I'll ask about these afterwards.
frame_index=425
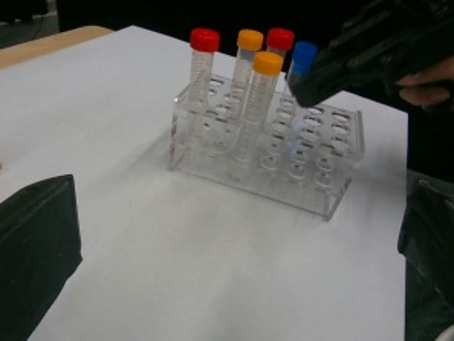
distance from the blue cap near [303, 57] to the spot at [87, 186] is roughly 203mm
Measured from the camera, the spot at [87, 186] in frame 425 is 277mm away.
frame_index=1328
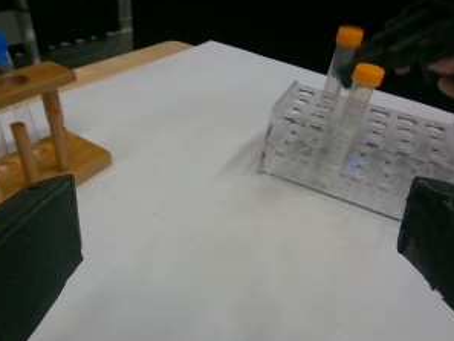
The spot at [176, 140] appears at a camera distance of 370mm.
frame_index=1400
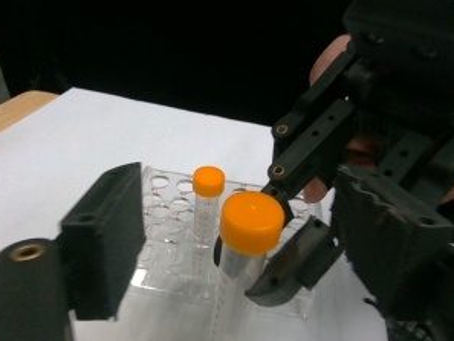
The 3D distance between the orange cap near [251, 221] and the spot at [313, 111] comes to 78mm.
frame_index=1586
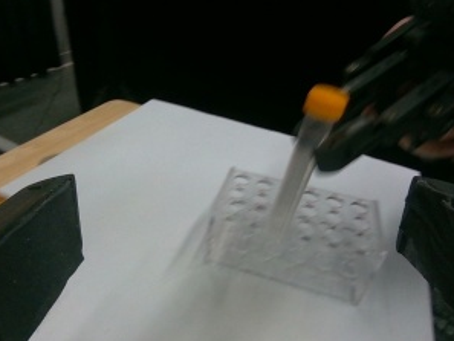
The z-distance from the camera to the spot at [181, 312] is 294mm.
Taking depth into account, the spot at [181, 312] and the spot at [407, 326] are 208mm apart.
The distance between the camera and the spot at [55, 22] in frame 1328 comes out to 2076mm.
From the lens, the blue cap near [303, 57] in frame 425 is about 254mm away.
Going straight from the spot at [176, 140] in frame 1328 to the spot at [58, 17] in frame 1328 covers 2204mm.
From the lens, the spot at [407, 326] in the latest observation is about 310mm away.
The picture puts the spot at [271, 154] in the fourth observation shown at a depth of 539mm.
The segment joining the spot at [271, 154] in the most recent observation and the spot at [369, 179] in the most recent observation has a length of 150mm.
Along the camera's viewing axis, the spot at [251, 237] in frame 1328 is 268mm out.
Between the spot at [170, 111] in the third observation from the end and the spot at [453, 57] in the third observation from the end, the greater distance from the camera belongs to the spot at [170, 111] in the third observation from the end.
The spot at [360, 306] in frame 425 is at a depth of 235mm.
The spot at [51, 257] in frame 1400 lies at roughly 65mm from the camera.
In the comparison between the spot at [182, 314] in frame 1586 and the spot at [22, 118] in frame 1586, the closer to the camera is the spot at [182, 314] in frame 1586.
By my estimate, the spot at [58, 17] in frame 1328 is 2075mm from the camera.
